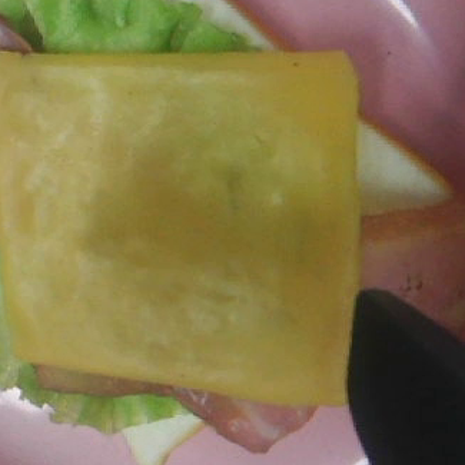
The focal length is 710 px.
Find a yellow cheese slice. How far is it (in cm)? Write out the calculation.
Pixel: (175, 192)
Edge pixels: (173, 55), (175, 384)
Size in pixels = √((175 - 173)² + (384 - 55)²) = 329 px
Physical size ≈ 7.5 cm
Depth = focal length × physical size / size in pixels = 710 × 7.5 / 329 = 16.2 cm
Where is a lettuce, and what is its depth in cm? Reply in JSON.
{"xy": [76, 15], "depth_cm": 17.1}
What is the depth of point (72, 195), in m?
0.16
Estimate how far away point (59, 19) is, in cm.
17.1
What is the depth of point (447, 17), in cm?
17.0
